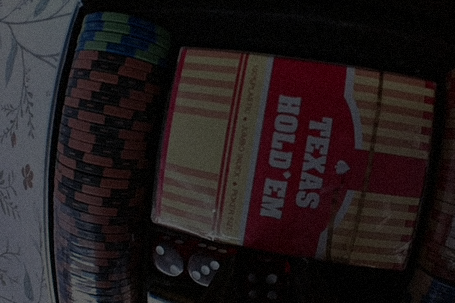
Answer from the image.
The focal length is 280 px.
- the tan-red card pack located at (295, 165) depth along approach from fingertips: 9mm
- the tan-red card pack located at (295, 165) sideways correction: Right: 8mm
